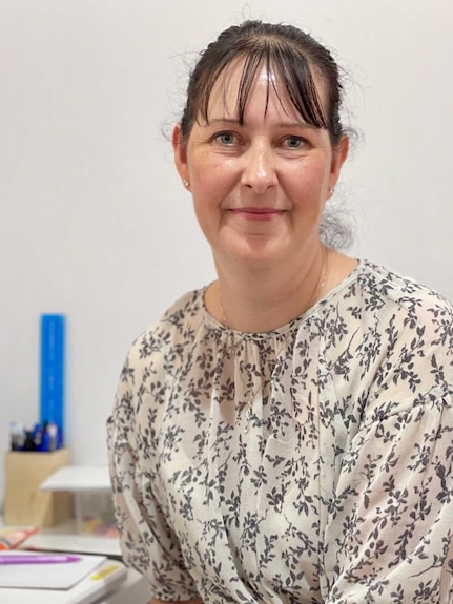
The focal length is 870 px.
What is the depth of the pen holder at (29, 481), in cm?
173.6
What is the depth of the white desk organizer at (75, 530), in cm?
165.5
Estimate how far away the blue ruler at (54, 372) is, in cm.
180.7
